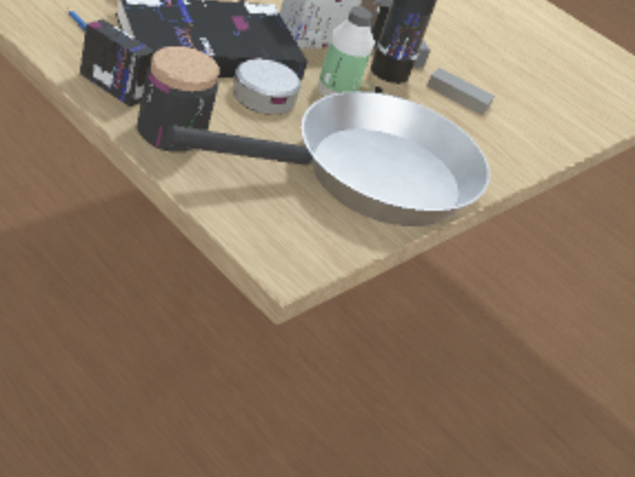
Prompt: Camera-to-pan near (x=371, y=156) range? A rough figure will do.
Response: 1.19 metres

Prompt: Is the separation between the spot at pixel (x=311, y=165) and the camera under 0.48 metres? (yes/no)
Response: no

Prompt: Give the depth of the spot at pixel (x=454, y=54) relative to the camera. A rough figure will do.
Response: 1.48 metres

